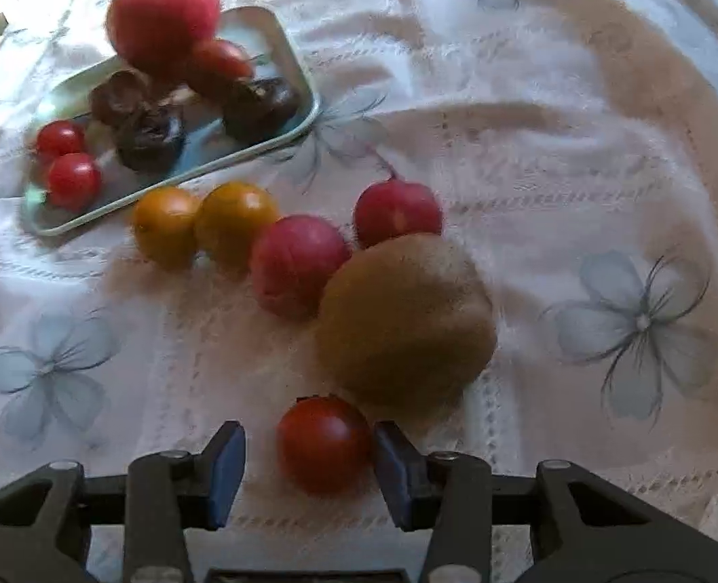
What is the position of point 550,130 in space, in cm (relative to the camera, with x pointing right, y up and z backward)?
(9.3, 7.8, -22.4)

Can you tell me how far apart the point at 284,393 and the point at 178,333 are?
58 mm

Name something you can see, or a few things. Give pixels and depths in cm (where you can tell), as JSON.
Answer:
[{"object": "fuzzy brown kiwi", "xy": [404, 327], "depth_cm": 15.7}, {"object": "lace tablecloth", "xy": [568, 102]}, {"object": "lone cherry tomato", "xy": [326, 442], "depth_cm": 15.7}, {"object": "pale green tray", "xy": [292, 62], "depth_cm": 27.6}, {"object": "big red apple", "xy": [164, 18], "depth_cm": 24.6}]

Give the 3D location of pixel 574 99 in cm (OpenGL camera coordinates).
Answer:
(11.2, 9.9, -23.0)

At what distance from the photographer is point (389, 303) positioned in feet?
0.525

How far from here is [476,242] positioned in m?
0.204

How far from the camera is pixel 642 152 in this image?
210mm

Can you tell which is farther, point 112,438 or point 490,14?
point 490,14

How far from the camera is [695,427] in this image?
0.512ft

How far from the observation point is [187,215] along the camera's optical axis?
0.705 feet

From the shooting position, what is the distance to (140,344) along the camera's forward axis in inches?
8.23

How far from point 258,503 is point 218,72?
0.224m

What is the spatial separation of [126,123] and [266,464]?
0.657 ft

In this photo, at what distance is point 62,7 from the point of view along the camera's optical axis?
472 mm

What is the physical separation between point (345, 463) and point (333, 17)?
27.1 centimetres

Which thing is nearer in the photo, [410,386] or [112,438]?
[410,386]

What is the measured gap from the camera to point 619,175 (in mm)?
207

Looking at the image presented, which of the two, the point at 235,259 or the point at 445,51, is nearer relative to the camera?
the point at 235,259
